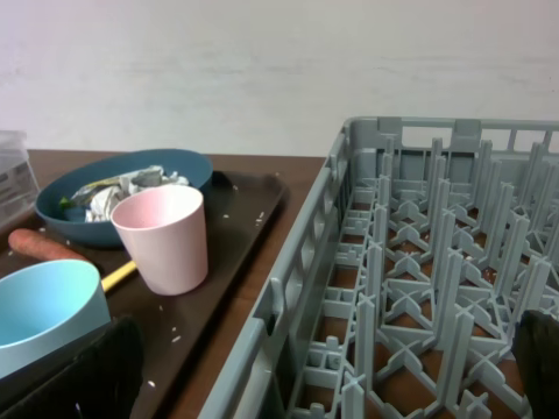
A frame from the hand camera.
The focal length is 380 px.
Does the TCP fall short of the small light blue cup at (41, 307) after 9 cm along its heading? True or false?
true
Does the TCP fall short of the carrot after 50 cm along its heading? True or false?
false
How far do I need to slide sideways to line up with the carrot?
Estimate: 30.8 cm to the left.
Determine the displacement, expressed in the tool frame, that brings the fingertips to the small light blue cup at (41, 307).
You'd move 19.8 cm to the left, 10.3 cm down and 13.7 cm forward.
